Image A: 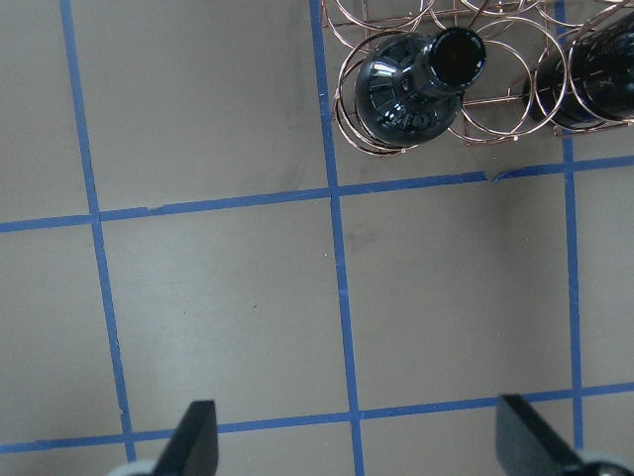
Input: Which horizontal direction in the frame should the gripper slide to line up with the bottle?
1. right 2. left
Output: 1. right
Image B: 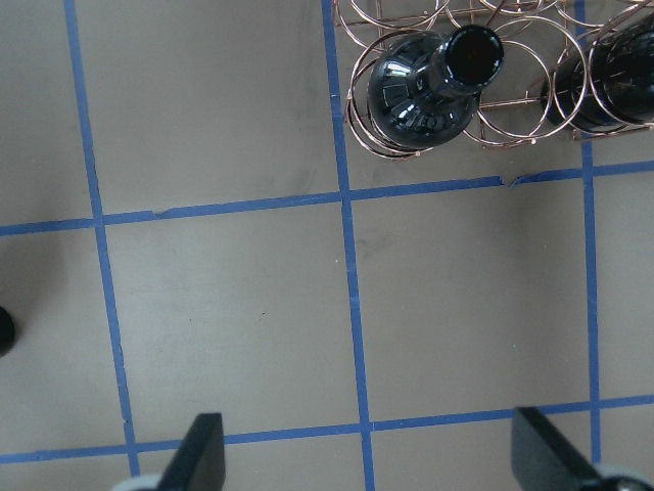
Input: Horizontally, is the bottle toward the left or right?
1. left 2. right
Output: 2. right
